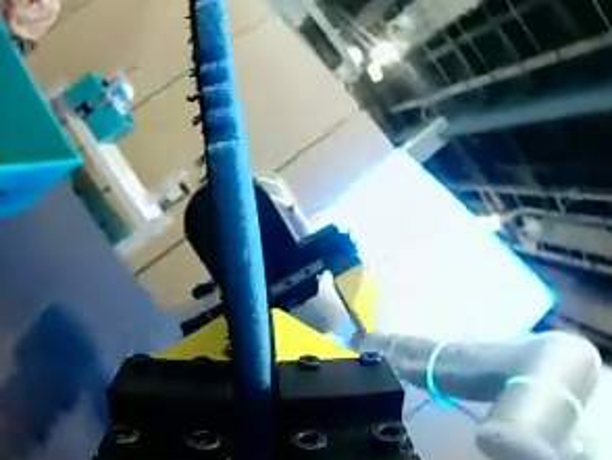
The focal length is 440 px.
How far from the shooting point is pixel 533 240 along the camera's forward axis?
6477 mm

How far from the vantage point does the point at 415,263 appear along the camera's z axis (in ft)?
5.987

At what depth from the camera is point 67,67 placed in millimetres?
2205

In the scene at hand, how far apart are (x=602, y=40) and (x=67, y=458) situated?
17.168 ft

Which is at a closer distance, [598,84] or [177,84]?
[177,84]

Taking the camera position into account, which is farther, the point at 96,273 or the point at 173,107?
the point at 173,107

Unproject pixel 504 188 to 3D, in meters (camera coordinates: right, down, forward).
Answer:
(3.187, -0.544, 6.536)

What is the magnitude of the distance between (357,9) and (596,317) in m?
6.128

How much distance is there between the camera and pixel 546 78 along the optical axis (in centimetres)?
472.3

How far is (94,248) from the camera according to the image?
865mm

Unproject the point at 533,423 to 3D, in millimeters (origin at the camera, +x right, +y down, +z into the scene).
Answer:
(273, 244, 444)

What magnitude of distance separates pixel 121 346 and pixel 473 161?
22.811ft

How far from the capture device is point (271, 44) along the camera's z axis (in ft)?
7.646

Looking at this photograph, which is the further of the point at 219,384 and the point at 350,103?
the point at 350,103

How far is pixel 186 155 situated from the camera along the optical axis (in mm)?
2285

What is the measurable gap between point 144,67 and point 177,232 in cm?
96.6

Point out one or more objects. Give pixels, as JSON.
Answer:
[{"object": "insole", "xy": [221, 136]}]

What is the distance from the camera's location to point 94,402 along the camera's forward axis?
0.512 m
